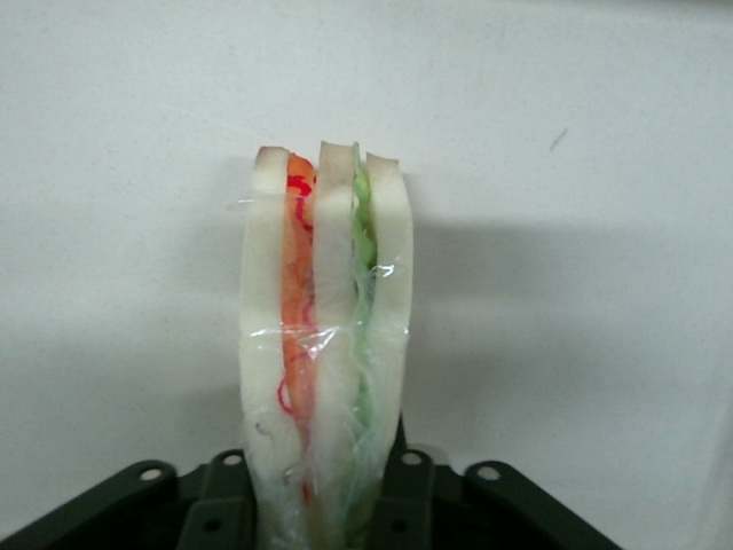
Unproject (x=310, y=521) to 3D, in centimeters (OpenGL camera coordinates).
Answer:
(-1.5, -6.0, -11.1)

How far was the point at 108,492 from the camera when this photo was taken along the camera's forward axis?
103 mm

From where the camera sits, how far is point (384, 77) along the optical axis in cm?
16.8

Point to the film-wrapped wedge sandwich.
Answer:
(324, 345)

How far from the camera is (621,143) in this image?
0.587 feet

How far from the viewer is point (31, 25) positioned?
0.156 meters

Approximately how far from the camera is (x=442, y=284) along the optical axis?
0.617 feet

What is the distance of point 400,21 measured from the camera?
0.164 meters

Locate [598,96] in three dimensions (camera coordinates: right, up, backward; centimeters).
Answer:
(9.0, 7.3, -17.4)

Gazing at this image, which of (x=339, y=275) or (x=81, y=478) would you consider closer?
(x=339, y=275)

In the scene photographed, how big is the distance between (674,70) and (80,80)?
0.226m

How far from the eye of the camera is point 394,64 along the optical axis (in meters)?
0.167

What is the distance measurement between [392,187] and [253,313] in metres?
0.054

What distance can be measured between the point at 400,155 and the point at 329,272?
7.5 cm

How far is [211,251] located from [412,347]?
9.3cm

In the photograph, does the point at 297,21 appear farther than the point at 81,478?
No

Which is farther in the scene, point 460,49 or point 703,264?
point 703,264

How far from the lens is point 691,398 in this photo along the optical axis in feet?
0.681
